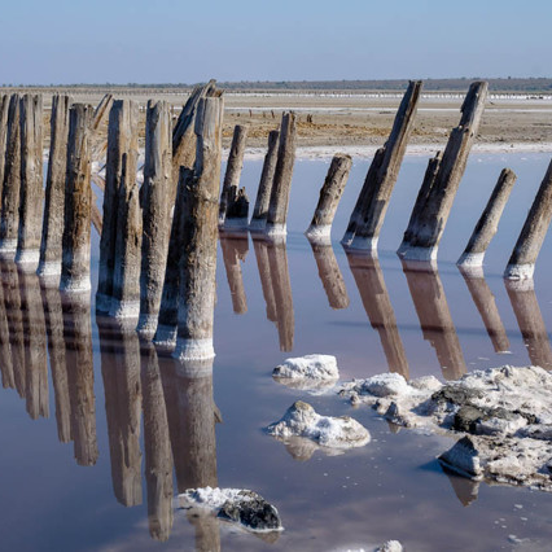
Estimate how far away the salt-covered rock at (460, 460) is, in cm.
602.7
